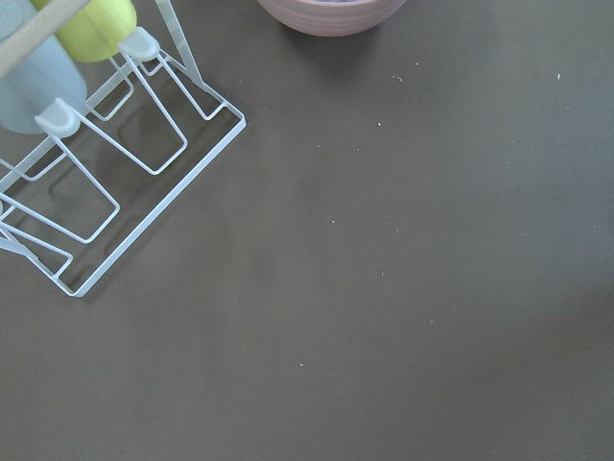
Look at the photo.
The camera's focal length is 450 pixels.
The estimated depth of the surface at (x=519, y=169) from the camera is 435 millimeters.
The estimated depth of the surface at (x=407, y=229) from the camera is 420 millimeters.
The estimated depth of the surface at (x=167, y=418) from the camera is 380 millimeters.
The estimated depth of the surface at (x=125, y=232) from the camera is 416 millimeters.
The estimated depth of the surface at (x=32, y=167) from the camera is 429 millimeters.
